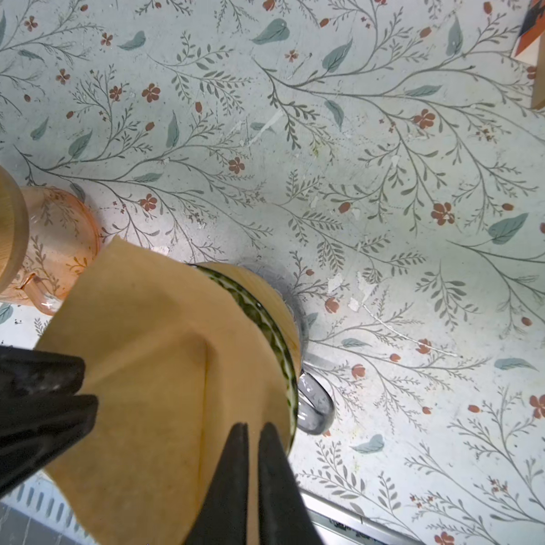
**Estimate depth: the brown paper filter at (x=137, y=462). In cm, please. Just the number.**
10.9

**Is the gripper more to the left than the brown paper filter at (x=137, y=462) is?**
No

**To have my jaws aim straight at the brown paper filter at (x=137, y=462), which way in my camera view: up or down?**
down

